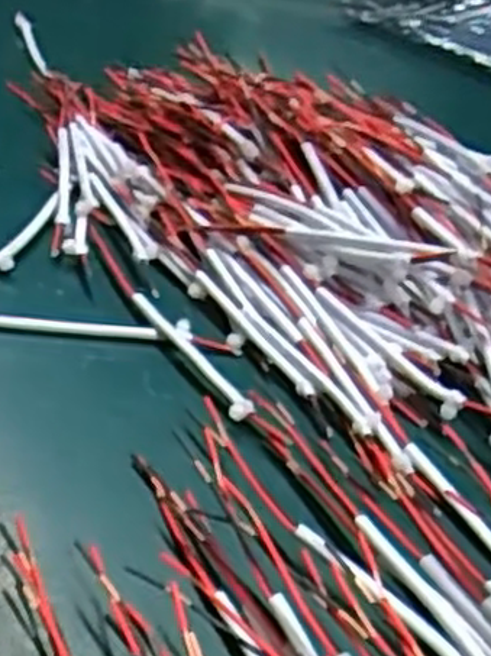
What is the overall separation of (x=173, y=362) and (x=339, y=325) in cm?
6.2

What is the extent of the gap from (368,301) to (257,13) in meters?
0.45

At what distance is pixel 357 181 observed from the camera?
1.267 feet

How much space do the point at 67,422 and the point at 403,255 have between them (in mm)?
131

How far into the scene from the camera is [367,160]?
1.252 ft

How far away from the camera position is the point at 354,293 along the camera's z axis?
1.197ft

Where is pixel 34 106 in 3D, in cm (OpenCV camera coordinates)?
(-10.4, -10.9, 49.6)

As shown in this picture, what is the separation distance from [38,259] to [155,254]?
1.84 inches

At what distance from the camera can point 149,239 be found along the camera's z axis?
1.298 feet

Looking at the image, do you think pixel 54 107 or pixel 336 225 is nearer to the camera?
pixel 336 225

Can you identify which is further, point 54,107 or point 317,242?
point 54,107

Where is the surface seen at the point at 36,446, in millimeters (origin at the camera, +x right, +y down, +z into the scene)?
(-68, 39, 318)

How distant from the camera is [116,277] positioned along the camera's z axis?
0.38m

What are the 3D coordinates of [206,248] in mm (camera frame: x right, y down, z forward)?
(-15, -31, 390)

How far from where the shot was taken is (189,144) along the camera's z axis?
1.454ft

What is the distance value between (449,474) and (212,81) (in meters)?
0.23

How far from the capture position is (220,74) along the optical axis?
0.44m

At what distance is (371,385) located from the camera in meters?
0.33

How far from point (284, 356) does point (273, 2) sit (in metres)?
0.47

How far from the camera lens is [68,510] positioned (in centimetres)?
29.7
